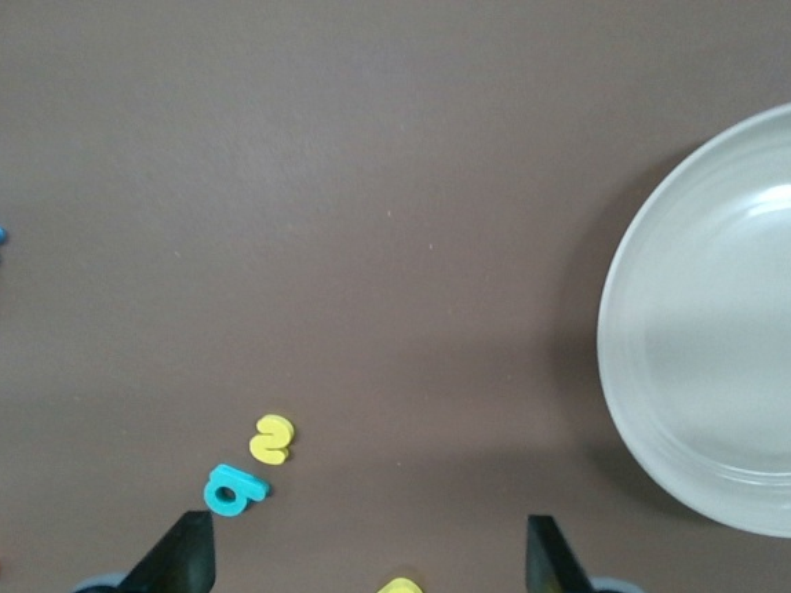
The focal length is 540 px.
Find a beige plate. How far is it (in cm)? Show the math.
Location: (751, 317)
Edges: (722, 133), (722, 521)
Size in pixels = 521 − 133 = 388 px
Actual size ≈ 18.1 cm
Distance from the camera = focal length × actual size ÷ size in pixels = 540 × 18.1 ÷ 388 = 25.2 cm
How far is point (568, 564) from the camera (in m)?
0.120
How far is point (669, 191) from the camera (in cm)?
23.4
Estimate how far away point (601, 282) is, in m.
0.265
